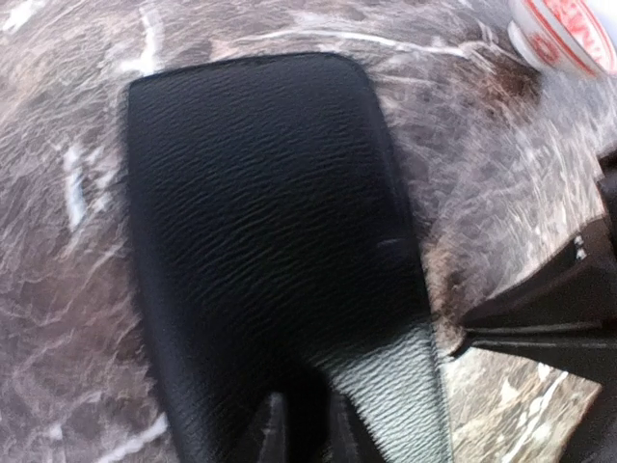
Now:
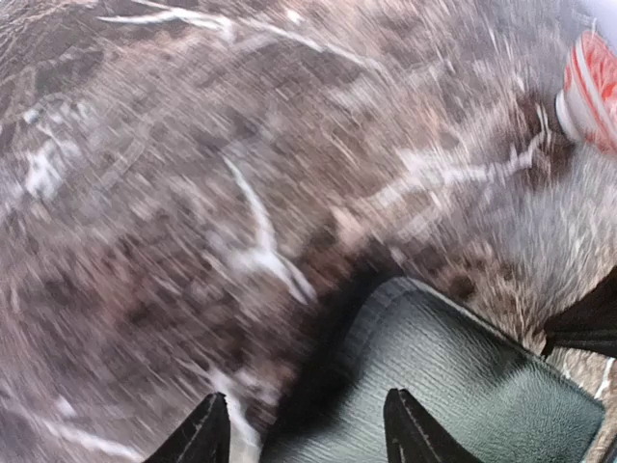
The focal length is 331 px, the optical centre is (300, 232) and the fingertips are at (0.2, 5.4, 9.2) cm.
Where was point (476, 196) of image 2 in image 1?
[377, 57]
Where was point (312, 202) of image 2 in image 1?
[196, 34]
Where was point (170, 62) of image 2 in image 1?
out of view
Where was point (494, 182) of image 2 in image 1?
[402, 50]
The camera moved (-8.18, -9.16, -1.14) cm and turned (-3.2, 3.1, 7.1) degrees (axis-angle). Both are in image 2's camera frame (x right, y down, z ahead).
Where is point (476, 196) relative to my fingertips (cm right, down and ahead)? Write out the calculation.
Match in image 1: (377, 57)
Lens distortion: too large to triangulate
Depth ≈ 17.5 cm
Right of the camera ≈ 10.4 cm
Down from the camera ≈ -2.1 cm
From the fingertips = (right, down, depth) - fingertips = (10.4, -2.1, 17.5) - (0.2, 5.4, 9.2) = (10.2, -7.5, 8.3) cm
Between the fingers? no
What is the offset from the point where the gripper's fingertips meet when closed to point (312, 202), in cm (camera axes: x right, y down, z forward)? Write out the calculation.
Match in image 1: (196, 34)
Lens distortion: too large to triangulate
Depth ≈ 15.2 cm
Right of the camera = (x - centre x) × depth / focal length = (312 - 300) × 15.2 / 331 = 0.6 cm
Down from the camera = (y - centre y) × depth / focal length = (202 - 232) × 15.2 / 331 = -1.4 cm
From the fingertips = (right, down, depth) - fingertips = (0.6, -1.4, 15.2) - (0.2, 5.4, 9.2) = (0.4, -6.8, 6.0) cm
Between the fingers? no
